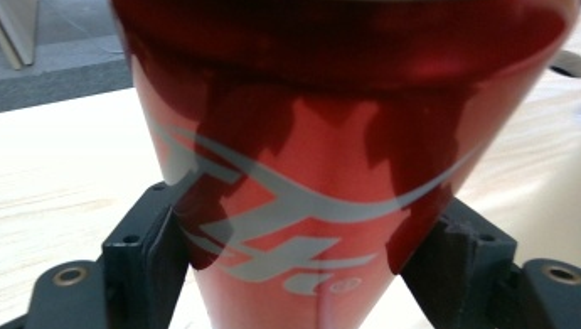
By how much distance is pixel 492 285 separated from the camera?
75 mm

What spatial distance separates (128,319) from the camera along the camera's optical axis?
0.069 metres

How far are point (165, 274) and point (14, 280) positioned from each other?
0.556ft

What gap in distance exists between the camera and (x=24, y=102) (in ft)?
3.847

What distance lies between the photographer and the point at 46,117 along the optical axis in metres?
0.268

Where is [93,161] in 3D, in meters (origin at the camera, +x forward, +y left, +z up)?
(0.244, 0.137, 0.002)

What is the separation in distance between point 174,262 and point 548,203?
0.872 feet

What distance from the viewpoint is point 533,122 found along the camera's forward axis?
1.026 ft

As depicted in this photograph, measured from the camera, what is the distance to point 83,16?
152.5 cm

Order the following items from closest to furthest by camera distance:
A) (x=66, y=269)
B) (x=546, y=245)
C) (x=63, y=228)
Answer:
1. (x=66, y=269)
2. (x=63, y=228)
3. (x=546, y=245)

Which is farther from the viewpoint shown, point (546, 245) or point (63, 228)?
point (546, 245)

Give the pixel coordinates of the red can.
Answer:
(303, 171)

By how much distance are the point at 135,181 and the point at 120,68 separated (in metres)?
1.260

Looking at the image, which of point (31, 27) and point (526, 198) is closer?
point (526, 198)

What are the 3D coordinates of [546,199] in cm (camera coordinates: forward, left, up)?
(25.8, -17.3, -2.4)

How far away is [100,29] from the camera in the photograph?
57.77 inches

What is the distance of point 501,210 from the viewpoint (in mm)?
249

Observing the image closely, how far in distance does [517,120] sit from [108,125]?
12.82 inches
